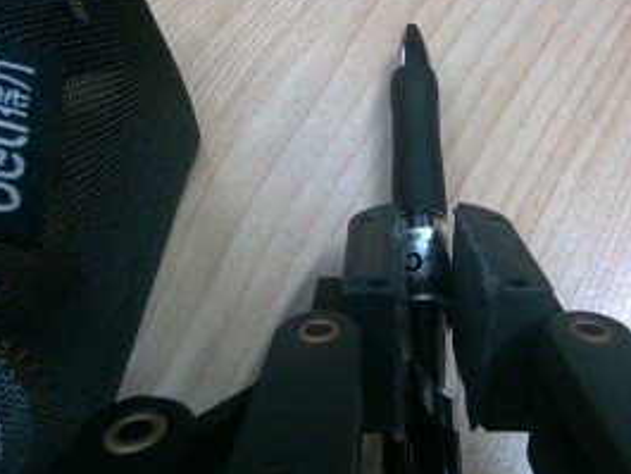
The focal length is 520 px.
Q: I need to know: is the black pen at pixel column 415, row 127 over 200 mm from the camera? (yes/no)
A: no
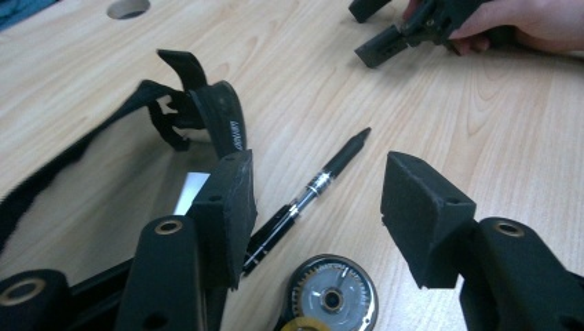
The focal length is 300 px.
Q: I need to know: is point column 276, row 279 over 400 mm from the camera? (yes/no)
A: no
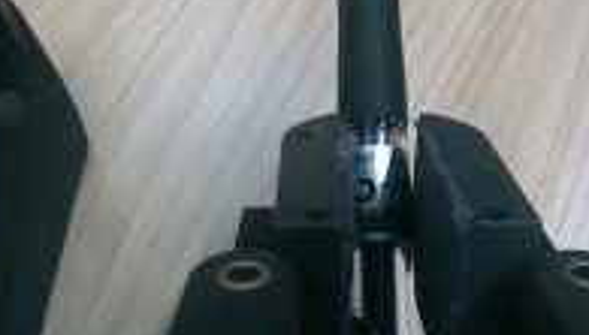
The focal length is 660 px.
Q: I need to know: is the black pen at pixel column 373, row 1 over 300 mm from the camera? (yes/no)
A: no
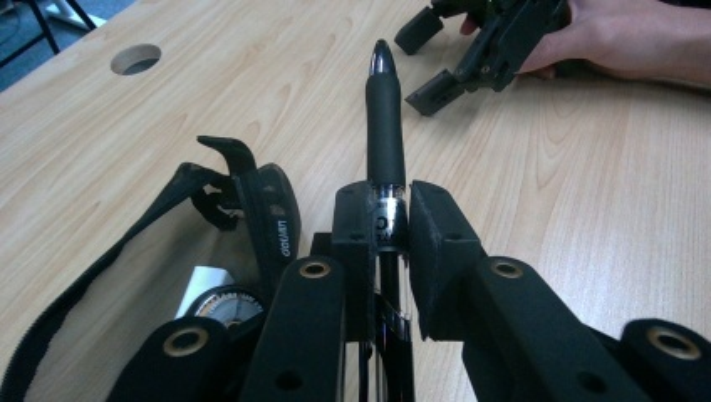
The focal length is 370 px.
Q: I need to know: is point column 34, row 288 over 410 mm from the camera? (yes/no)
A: no
